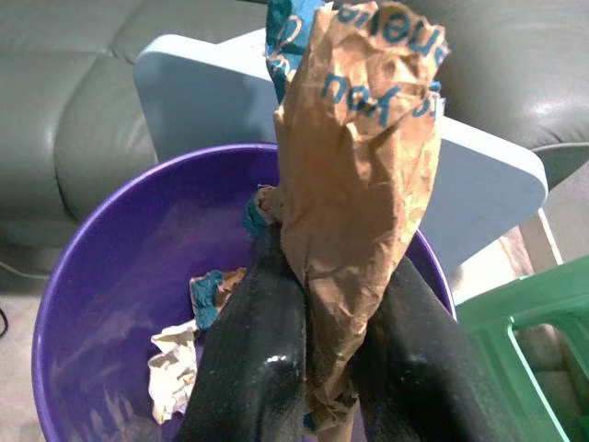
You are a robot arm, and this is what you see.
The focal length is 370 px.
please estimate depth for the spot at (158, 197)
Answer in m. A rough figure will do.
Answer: The spot at (158, 197) sits about 0.31m away.
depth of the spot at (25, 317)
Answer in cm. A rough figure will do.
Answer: Estimated at 77cm.
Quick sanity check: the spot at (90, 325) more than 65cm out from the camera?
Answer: No
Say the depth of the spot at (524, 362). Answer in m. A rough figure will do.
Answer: Depth: 0.59m.
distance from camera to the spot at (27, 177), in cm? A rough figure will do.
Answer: I'd estimate 52cm.
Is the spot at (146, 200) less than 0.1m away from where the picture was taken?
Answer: No
